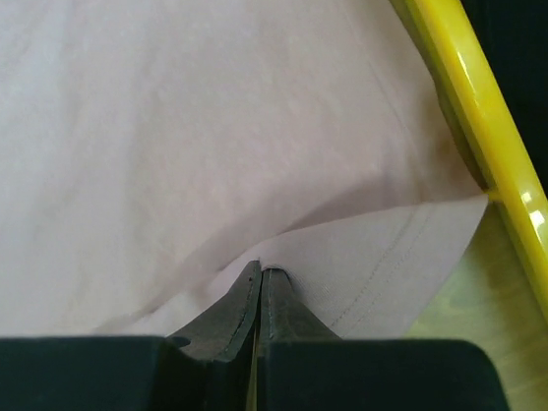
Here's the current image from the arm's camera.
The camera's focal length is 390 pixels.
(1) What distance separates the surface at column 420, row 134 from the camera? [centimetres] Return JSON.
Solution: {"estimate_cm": 21.6}
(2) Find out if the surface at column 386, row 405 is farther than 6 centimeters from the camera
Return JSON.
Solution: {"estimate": false}
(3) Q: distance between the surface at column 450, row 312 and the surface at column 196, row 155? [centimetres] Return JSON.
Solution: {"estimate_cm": 17.5}
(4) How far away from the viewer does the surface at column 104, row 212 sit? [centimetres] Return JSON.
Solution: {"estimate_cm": 24.3}
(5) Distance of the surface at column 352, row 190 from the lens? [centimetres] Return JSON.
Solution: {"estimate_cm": 22.4}
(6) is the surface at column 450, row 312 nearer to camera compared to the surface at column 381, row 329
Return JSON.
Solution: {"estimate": false}
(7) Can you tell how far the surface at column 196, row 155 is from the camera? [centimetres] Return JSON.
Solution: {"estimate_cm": 23.4}
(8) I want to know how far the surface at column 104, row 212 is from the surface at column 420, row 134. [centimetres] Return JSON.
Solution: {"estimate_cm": 19.4}
